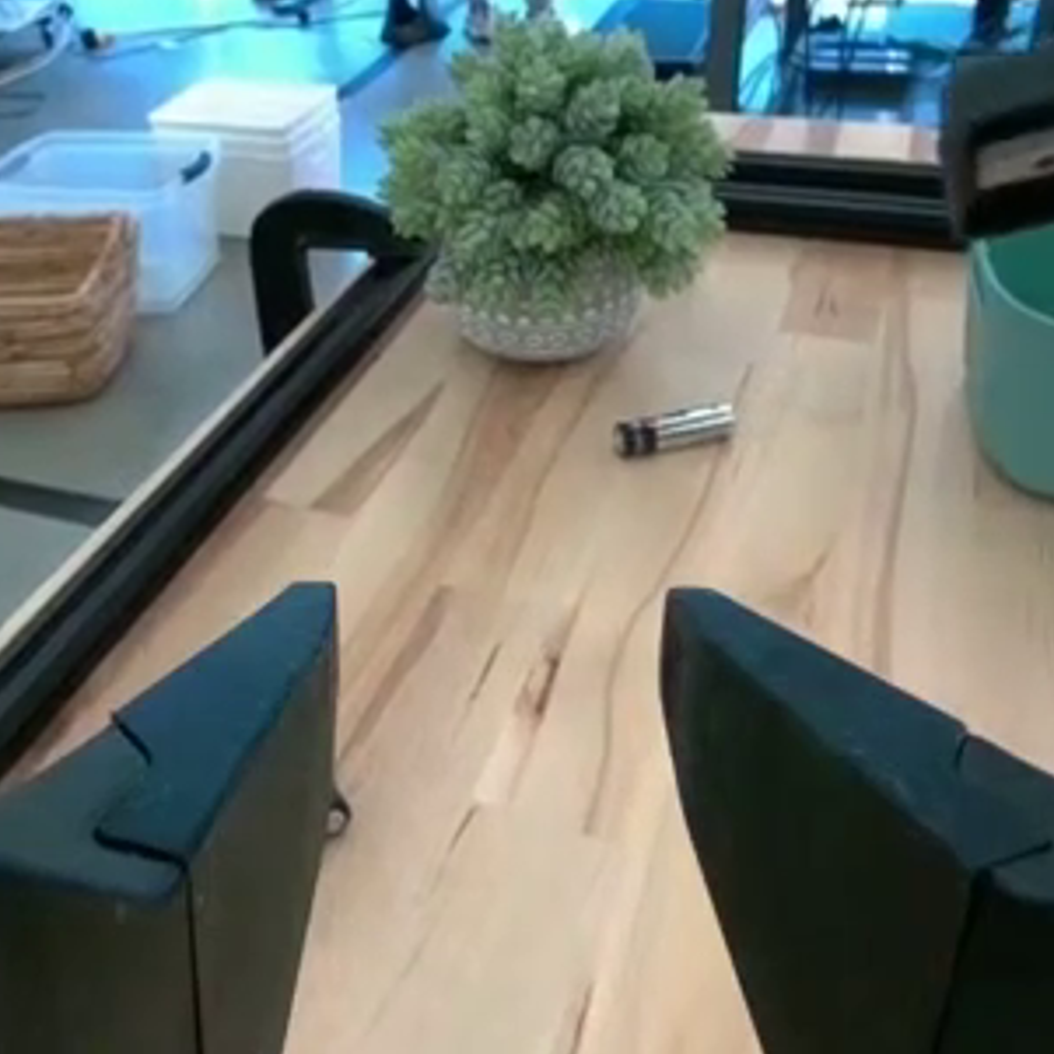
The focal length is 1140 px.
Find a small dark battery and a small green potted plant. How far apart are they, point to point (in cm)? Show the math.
Small dark battery: pixel (688, 428), depth ≈ 46.7 cm
Small green potted plant: pixel (555, 169), depth ≈ 45.0 cm
Gap across the image ≈ 11.7 cm
Depth gap = 46.7 − 45.0 = 1.7 cm
Total distance = √(gap across the image² + depth gap²) = √(11.7² + 1.7²) = 11.8 cm
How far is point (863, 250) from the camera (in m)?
0.596
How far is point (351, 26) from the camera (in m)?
4.068
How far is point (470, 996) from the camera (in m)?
0.281
